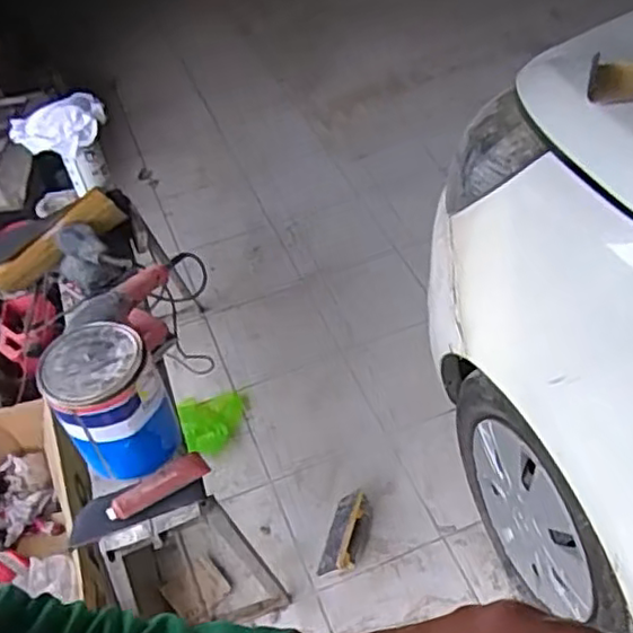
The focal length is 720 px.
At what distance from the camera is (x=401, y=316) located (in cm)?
213.0

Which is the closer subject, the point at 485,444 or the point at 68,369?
the point at 68,369

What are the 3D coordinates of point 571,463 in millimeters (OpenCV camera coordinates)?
(358, 207, 974)

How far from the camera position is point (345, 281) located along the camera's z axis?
2.33 meters

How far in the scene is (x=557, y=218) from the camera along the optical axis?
98.0 cm

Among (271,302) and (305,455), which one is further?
(271,302)

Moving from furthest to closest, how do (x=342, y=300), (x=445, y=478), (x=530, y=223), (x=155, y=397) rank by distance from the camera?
(x=342, y=300) > (x=445, y=478) > (x=155, y=397) > (x=530, y=223)

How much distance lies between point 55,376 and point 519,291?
76.0 centimetres

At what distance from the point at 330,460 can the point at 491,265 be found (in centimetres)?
91.6

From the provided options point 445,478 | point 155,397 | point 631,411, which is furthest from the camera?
point 445,478

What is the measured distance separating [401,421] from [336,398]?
20.8 cm

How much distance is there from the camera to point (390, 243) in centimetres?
238.2

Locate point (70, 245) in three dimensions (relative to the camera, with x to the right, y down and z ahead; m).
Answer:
(-0.543, -0.148, 1.675)

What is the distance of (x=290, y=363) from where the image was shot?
214.7 cm

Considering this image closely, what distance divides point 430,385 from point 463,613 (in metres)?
1.64

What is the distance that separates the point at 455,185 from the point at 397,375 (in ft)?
2.80

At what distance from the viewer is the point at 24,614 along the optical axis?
371 millimetres

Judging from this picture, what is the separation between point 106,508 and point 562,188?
0.89 m

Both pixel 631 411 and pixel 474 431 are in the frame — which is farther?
pixel 474 431

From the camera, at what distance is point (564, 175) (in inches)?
37.67

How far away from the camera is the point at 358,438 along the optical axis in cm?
189.2

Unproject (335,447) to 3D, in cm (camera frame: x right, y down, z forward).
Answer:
(5.5, 35.5, 189.4)

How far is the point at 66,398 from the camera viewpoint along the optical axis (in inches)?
45.96
